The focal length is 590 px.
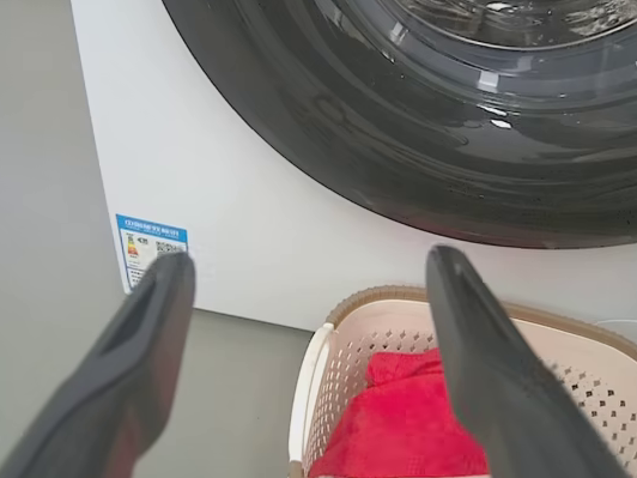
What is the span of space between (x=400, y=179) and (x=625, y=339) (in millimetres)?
250

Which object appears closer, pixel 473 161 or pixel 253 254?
pixel 473 161

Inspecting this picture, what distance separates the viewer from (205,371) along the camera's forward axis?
60.6cm

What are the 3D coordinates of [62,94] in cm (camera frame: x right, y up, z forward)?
(-39.4, 22.2, 89.1)

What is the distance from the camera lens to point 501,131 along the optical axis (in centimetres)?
38.6

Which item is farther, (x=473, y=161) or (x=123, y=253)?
(x=123, y=253)

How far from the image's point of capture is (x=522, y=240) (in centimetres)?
43.6

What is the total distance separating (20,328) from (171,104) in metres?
0.320

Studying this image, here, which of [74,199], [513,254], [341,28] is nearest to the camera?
[341,28]

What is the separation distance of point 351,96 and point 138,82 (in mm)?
171

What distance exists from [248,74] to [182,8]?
5.8 centimetres

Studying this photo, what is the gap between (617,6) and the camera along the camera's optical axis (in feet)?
1.218

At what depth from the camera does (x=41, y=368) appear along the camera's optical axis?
59.0cm

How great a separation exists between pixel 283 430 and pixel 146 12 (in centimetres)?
38.8

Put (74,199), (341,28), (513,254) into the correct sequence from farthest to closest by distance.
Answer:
1. (74,199)
2. (513,254)
3. (341,28)

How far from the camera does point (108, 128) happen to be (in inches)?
18.78

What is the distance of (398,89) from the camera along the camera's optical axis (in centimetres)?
38.5

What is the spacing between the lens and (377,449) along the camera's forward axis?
1.517 ft

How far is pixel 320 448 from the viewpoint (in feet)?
1.561

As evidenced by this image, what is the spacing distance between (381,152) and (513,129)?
8.9 cm

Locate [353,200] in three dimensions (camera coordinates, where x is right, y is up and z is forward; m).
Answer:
(0.027, 0.028, 0.438)

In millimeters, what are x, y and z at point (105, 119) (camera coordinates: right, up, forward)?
(-171, 96, 470)

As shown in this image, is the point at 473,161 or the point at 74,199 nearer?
the point at 473,161
